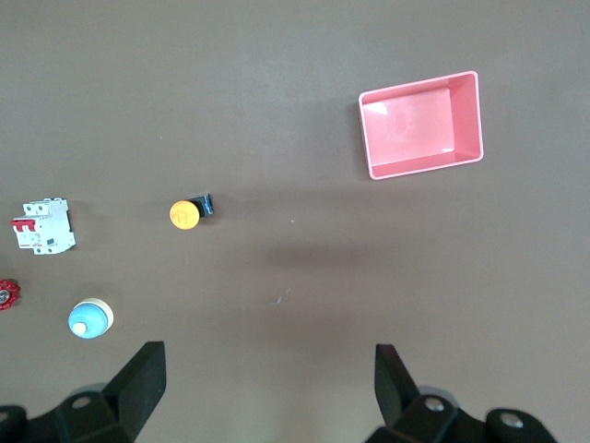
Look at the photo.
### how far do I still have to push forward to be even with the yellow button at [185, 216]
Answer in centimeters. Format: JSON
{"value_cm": 31.5}

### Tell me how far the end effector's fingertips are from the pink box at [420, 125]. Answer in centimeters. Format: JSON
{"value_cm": 43.7}

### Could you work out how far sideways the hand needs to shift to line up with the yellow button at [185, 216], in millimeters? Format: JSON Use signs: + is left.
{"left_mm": 134}

